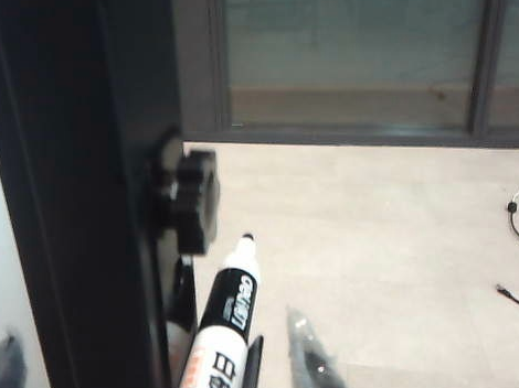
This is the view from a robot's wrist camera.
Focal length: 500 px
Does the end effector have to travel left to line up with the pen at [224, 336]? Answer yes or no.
no
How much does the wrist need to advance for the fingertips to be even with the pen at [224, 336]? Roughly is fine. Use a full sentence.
In the pointing direction, the distance still to close between the jaws and the pen at [224, 336] is 1 inch.
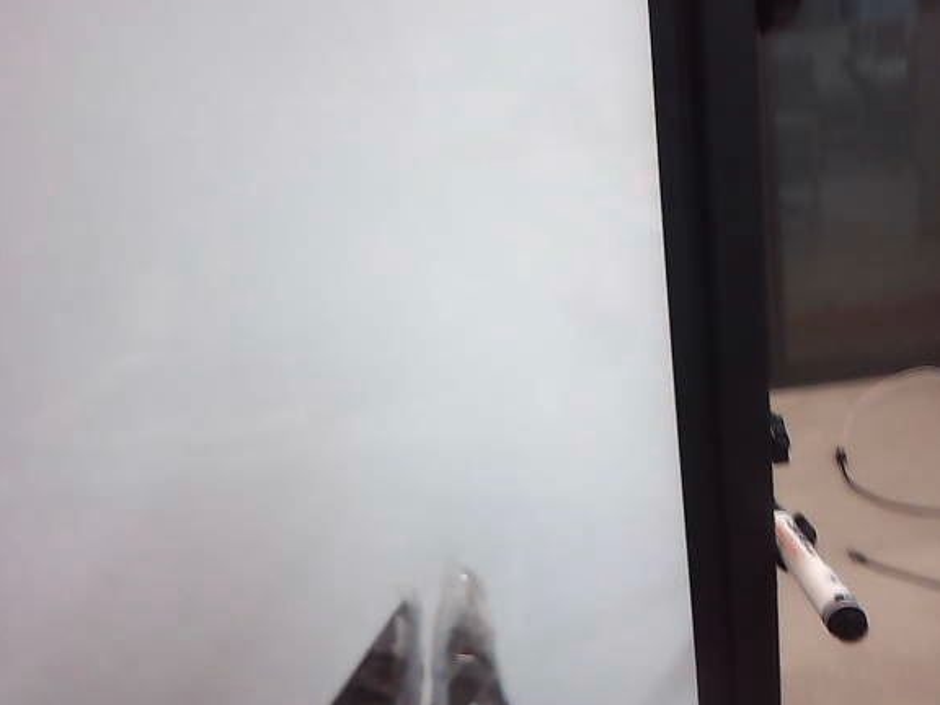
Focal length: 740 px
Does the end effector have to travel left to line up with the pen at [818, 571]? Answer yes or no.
no
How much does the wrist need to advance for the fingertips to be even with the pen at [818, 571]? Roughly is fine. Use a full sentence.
In the pointing direction, the distance still to close between the jaws and the pen at [818, 571] is 6 inches.
